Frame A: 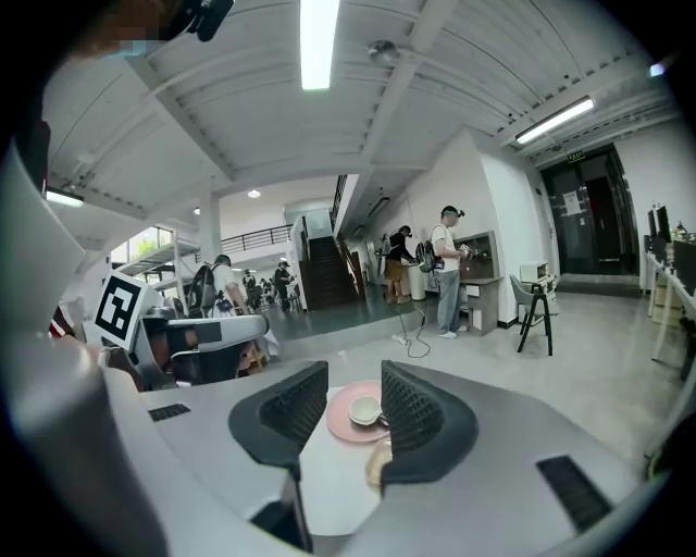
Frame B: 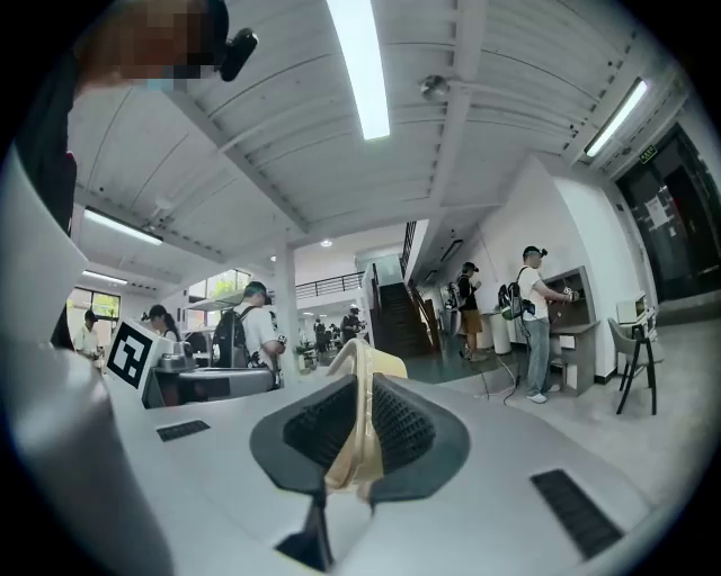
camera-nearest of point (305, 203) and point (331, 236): Point (305, 203).
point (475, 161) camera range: 1.69 m.
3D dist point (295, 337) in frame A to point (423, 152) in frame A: 3.79 m.
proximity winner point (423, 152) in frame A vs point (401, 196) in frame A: Point (423, 152) in frame A.
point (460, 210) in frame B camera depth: 2.79 m.
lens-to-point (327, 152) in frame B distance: 1.53 m.
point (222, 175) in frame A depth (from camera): 1.80 m.
